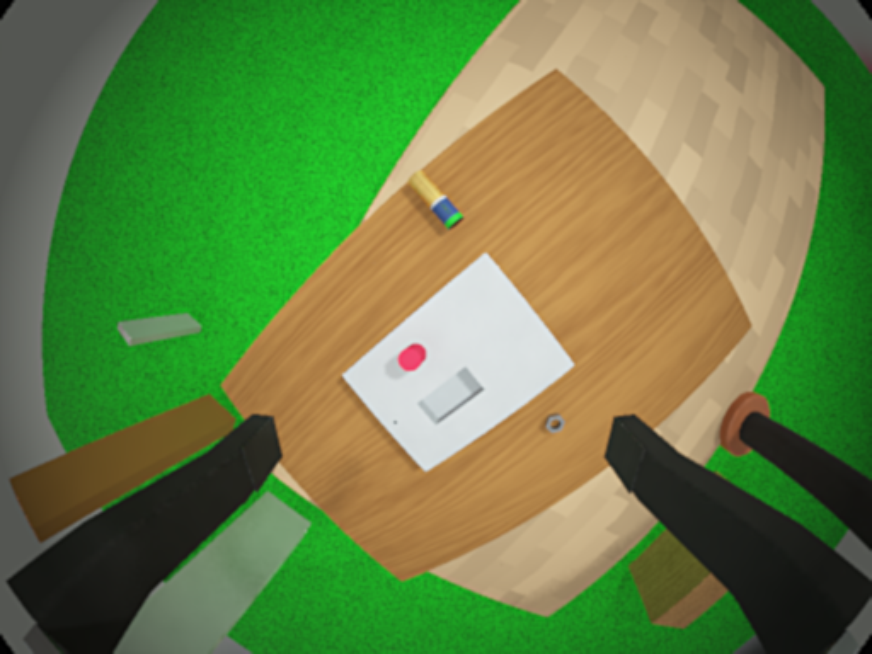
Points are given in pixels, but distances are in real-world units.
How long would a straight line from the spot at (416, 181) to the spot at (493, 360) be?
0.20 meters

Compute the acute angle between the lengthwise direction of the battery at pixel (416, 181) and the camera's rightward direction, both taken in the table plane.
51°

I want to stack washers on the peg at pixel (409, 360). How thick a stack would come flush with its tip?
0.03 meters

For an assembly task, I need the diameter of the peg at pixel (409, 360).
0.02 meters

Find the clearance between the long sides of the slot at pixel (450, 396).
0.03 meters

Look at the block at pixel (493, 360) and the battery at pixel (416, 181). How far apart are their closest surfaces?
0.04 meters

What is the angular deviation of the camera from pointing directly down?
11°

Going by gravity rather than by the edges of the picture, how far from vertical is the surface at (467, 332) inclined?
90°

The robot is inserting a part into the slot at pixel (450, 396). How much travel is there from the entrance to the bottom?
0.02 meters

